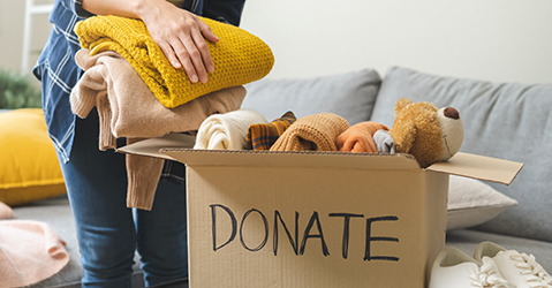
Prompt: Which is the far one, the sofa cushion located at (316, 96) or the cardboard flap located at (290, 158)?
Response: the sofa cushion

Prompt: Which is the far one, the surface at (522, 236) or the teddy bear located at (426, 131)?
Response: the surface at (522, 236)

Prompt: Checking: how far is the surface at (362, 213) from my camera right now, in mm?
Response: 1246 millimetres

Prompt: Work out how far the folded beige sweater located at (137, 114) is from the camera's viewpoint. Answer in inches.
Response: 54.9 inches

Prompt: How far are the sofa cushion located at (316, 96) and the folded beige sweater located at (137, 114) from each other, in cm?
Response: 144.1 centimetres

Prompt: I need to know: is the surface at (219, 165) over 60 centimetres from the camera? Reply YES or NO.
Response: YES

